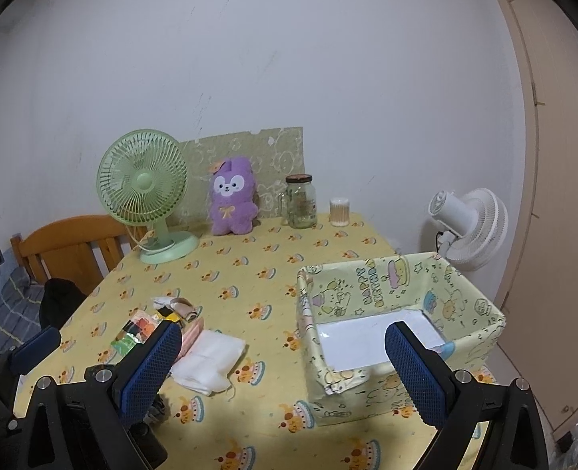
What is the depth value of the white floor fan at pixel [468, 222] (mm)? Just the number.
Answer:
624
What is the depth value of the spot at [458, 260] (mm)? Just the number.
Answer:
647
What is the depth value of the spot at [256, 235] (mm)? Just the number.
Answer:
662
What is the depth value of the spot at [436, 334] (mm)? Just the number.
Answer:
271
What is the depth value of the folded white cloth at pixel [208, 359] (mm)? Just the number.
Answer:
249
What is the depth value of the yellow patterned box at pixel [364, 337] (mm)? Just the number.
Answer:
286
